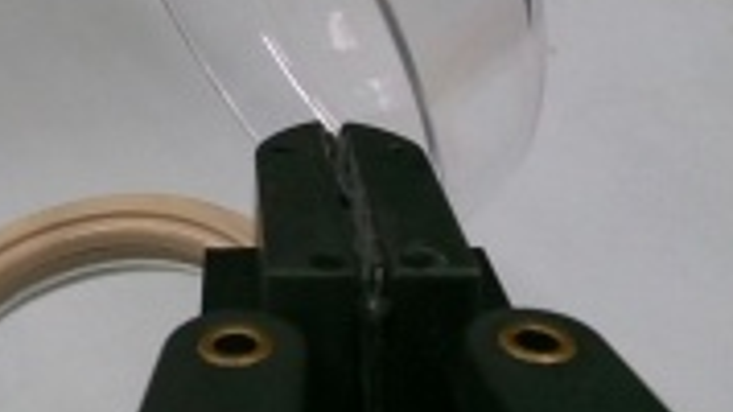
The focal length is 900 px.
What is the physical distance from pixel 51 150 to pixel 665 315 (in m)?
0.20

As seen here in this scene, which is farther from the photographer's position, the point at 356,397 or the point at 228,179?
the point at 228,179

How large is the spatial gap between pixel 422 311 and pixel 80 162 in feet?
0.83

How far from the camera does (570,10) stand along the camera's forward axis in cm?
35.3

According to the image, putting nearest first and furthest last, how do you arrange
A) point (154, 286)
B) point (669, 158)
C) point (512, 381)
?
1. point (512, 381)
2. point (154, 286)
3. point (669, 158)

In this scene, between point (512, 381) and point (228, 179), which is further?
point (228, 179)

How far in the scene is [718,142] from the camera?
0.30 metres

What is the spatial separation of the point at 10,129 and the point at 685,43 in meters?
0.25

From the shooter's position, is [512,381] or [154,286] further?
[154,286]

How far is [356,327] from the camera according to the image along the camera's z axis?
7.9 cm

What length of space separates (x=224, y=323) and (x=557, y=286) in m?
0.20

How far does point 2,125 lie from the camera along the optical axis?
319mm

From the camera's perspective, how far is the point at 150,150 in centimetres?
30.8

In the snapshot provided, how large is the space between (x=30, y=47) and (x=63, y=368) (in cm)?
16.0

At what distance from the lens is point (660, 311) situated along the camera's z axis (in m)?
0.26

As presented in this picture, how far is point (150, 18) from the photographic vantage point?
36.4 centimetres

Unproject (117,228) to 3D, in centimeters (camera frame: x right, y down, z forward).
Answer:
(-4.5, 0.4, 15.6)

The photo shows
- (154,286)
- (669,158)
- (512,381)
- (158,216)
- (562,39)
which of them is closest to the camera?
(512,381)

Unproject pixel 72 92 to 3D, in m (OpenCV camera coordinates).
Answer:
(-0.113, -0.043, 0.331)

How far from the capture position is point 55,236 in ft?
0.51

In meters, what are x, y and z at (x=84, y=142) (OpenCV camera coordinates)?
(-0.101, -0.023, 0.311)

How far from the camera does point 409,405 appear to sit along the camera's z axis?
7.7 cm
